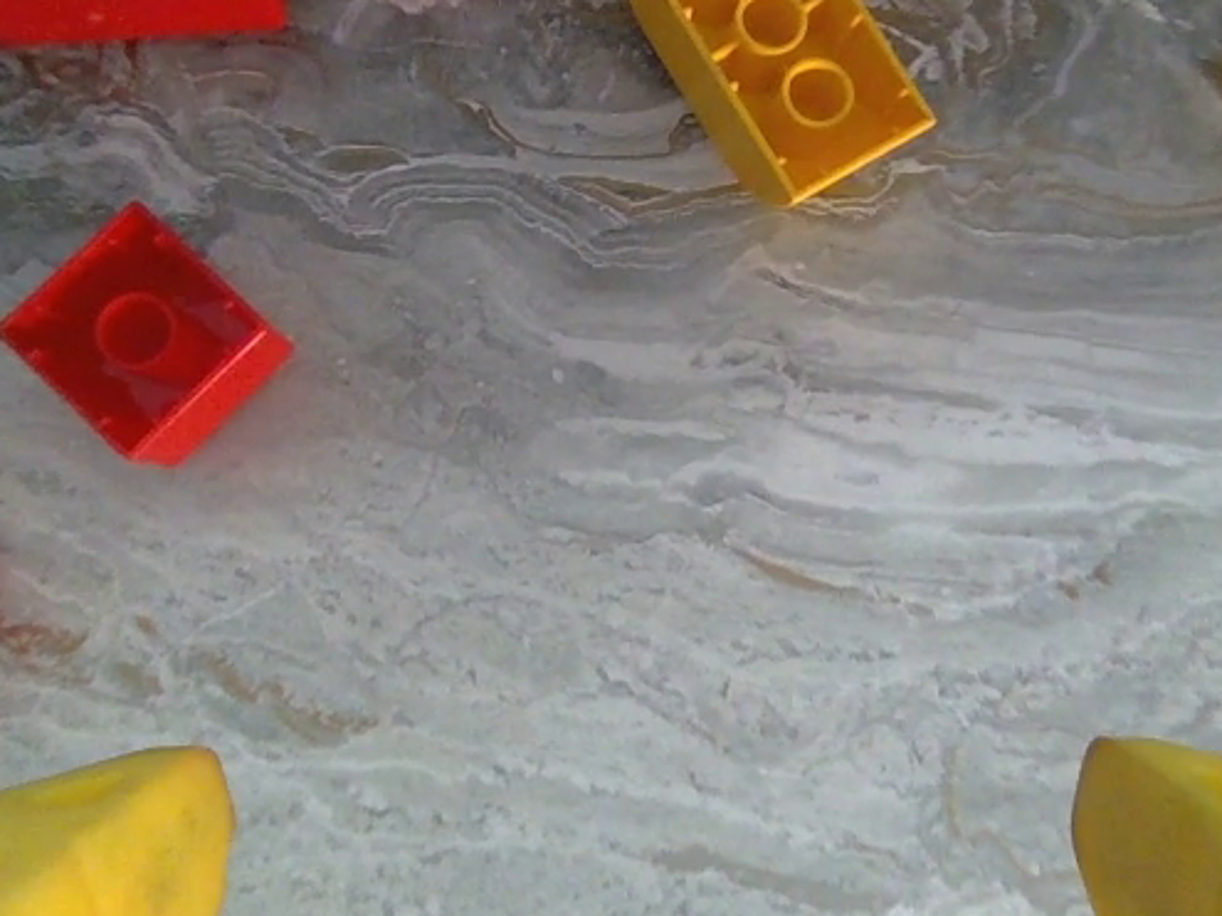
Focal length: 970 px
2 centimeters of clearance, enough for the small red plastic brick at (137, 329)? No.
At what distance from the camera does the orange-yellow lego at (751, 13) appear? No need to be exact. 18 centimeters.
what is distance of the small red plastic brick at (137, 329) to the camera
No need to be exact. 16 centimeters.
